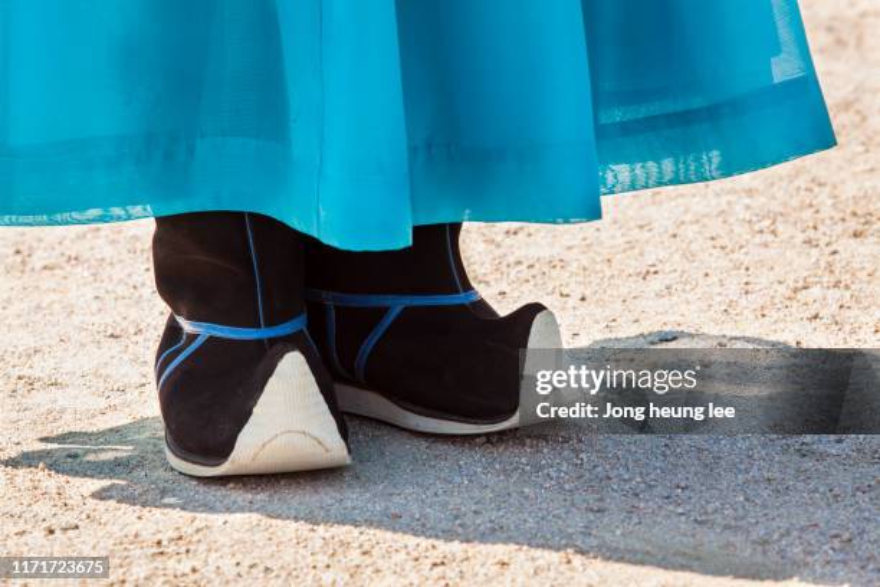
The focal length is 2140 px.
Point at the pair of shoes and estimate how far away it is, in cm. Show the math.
Location: (351, 331)
Opposite edges: (161, 340), (555, 346)
Span in the image = √((555 - 161)² + (346 - 340)²) = 394 px
Physical span ≈ 31.5 cm
Depth = focal length · physical span / span in the image = 2140 · 31.5 / 394 = 171.1 cm
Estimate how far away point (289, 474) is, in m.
1.684
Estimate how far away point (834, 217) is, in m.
2.363
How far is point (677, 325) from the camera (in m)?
2.039
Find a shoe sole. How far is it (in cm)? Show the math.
Location: (445, 425)
Opposite edges: (350, 413), (560, 347)
Span in the image = √((560 - 350)² + (413 - 347)²) = 220 px
Physical span ≈ 18.2 cm
Depth = focal length · physical span / span in the image = 2140 · 18.2 / 220 = 177.0 cm
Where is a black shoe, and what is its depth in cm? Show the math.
Location: (239, 351)
Opposite edges: (207, 213), (268, 472)
Span in the image = √((268 - 207)² + (472 - 213)²) = 266 px
Physical span ≈ 20.9 cm
Depth = focal length · physical span / span in the image = 2140 · 20.9 / 266 = 168.1 cm
